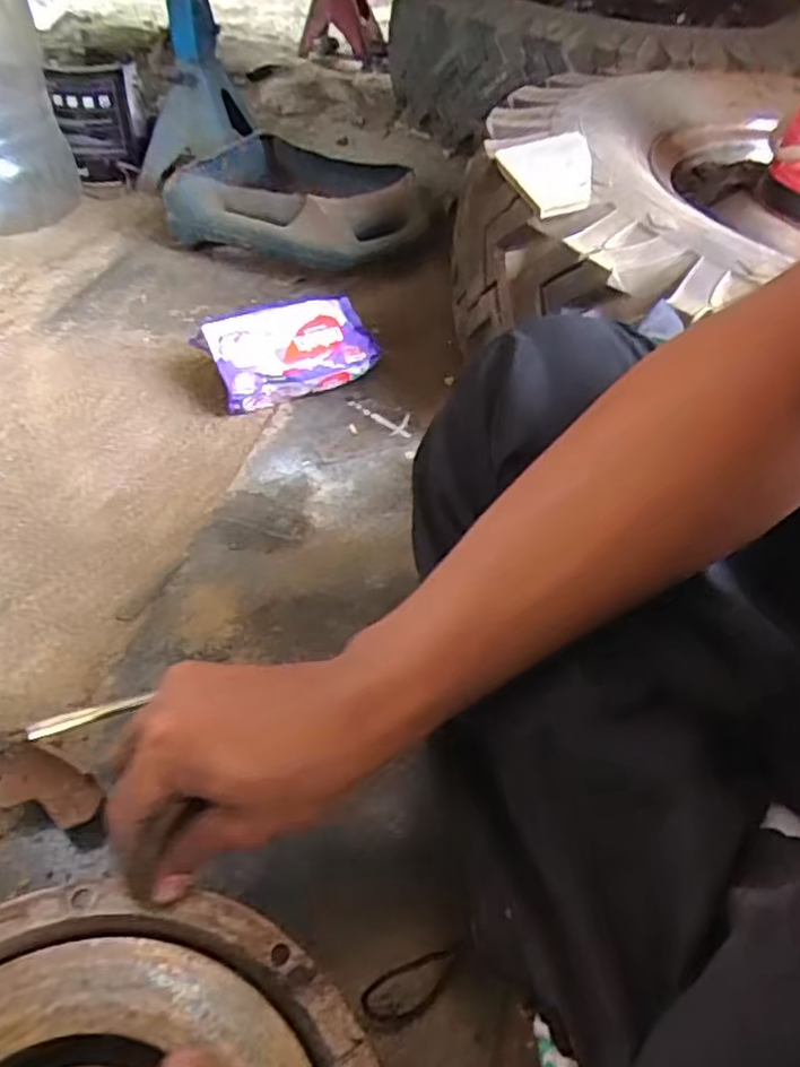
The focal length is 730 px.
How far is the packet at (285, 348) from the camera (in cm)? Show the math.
Opposite edges: (217, 372), (366, 328)
Real size ≈ 15.2 cm
Size in the image = √((366 − 217)² + (372 − 328)²) = 155 px
Depth = focal length × real size / size in the image = 730 × 15.2 / 155 = 71.6 cm
